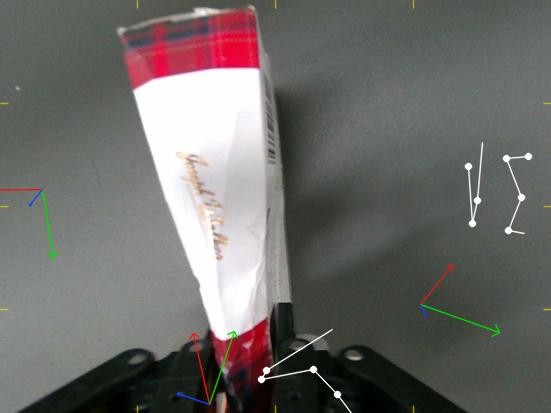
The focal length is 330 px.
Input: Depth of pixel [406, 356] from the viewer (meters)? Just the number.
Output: 0.194
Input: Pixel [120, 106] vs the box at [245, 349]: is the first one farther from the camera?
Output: yes
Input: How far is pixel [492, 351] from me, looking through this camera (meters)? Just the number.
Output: 0.188
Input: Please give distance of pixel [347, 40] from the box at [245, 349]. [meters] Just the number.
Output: 0.164
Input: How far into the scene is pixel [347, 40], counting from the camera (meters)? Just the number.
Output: 0.182
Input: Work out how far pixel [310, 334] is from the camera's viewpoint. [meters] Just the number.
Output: 0.199
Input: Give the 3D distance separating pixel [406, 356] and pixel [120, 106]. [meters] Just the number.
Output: 0.225
